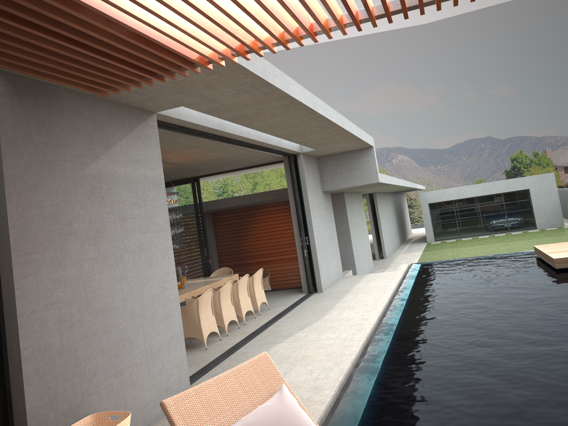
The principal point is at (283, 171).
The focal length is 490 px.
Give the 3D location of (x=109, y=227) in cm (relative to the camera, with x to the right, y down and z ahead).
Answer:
(-167, 53, 470)

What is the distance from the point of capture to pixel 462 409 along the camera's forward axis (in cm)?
416

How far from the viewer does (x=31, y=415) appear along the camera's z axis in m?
3.55

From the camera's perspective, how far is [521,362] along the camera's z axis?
5.04m

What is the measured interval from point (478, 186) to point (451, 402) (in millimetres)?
23759

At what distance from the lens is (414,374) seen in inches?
203

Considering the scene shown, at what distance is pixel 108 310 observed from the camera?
177 inches

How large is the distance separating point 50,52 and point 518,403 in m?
4.51

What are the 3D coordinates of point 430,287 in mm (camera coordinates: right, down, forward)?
(2963, 2337, 9899)

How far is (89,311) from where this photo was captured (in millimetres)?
4265

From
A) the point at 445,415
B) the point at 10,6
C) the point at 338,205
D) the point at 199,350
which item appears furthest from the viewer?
the point at 338,205

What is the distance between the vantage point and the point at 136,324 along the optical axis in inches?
190

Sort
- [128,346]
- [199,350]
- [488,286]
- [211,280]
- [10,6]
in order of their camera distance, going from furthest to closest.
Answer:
[211,280]
[488,286]
[199,350]
[128,346]
[10,6]

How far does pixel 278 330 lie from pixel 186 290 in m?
1.91

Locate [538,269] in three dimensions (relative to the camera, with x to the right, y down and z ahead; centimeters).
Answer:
(524, 202, 1010)

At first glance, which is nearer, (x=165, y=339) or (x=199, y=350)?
(x=165, y=339)

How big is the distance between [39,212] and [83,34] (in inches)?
64.8

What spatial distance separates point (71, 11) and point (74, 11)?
0.7 inches

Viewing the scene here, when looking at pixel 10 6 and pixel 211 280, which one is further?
pixel 211 280

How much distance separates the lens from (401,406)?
4.40m

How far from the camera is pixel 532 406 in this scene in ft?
13.1

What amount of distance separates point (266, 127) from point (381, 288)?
4883 millimetres

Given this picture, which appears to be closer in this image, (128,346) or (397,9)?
(397,9)
